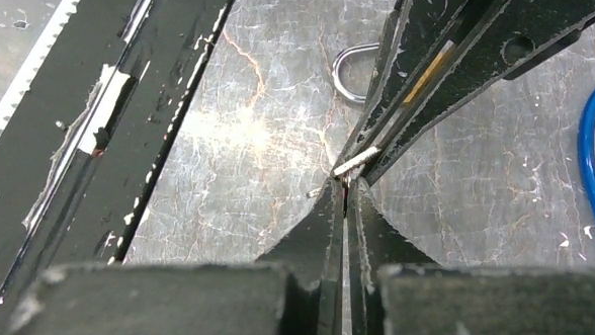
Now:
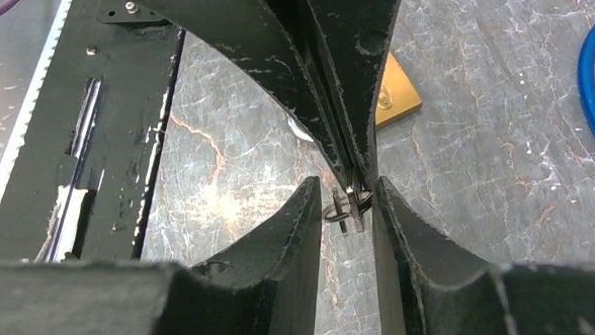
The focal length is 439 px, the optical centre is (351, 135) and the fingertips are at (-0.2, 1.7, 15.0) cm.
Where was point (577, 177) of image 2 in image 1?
[555, 197]
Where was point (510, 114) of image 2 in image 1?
[519, 129]
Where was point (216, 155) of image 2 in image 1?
[257, 81]
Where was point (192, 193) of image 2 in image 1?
[229, 110]
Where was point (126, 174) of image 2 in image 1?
[170, 73]
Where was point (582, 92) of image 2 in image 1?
[581, 129]
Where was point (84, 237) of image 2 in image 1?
[119, 118]
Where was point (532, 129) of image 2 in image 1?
[533, 147]
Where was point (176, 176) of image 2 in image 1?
[217, 89]
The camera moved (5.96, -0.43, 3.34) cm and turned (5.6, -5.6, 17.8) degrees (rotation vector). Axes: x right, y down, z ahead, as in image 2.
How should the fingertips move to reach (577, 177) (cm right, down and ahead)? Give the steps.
Same point in image 1: (555, 197)
Lens distortion: small
Without the rotation = (555, 197) rotated by (-5.6, 5.6, -17.8) degrees = (629, 168)
Parallax in x = 629 − 577 = 52 px
Pixels from centre = 629 − 351 = 278 px
Depth = (focal length × move right − pixels from centre × move ahead) / parallax = (439 × 5.96 − 278 × 3.34) / 52 = (2616.44 − 928.52) / 52 = 1687.92 / 52 = 32.5 cm
Right of the camera ≈ 16.9 cm
Down from the camera ≈ 3.2 cm
Offset = (right, down, depth) − fingertips = (16.9, 3.2, 32.5) − (-0.2, 1.7, 15.0) = (17.1, 1.5, 17.5) cm
Would closing now pinch that exact spot? no
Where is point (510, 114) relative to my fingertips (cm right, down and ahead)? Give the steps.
Same point in image 1: (519, 129)
Lens distortion: small
Without the rotation = (519, 129) rotated by (-5.6, 5.6, -17.8) degrees = (565, 112)
Parallax in x = 565 − 510 = 55 px
Pixels from centre = 565 − 351 = 214 px
Depth = (focal length × move right − pixels from centre × move ahead) / parallax = (439 × 5.96 − 214 × 3.34) / 55 = (2616.44 − 714.76) / 55 = 1901.68 / 55 = 34.6 cm
Right of the camera = (x − centre x) × depth / focal length = (510 − 351) × 34.6 / 439 = 12.5 cm
Down from the camera = (y − centre y) × depth / focal length = (114 − 135) × 34.6 / 439 = -1.7 cm
Offset = (right, down, depth) − fingertips = (12.5, -1.7, 34.6) − (-0.2, 1.7, 15.0) = (12.7, -3.4, 19.6) cm
Would closing now pinch that exact spot? no
